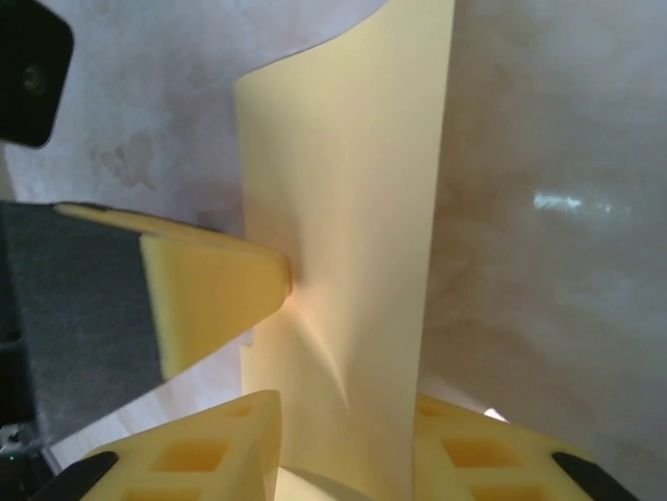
What is the thin pale-yellow paper sheet at pixel (x=341, y=117)'s position relative to the fingertips, in the tool frame? Answer in centimetres. Format: JSON Count left and up and forward as positive. Answer: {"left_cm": -0.1, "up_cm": 5.9, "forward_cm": 4.0}
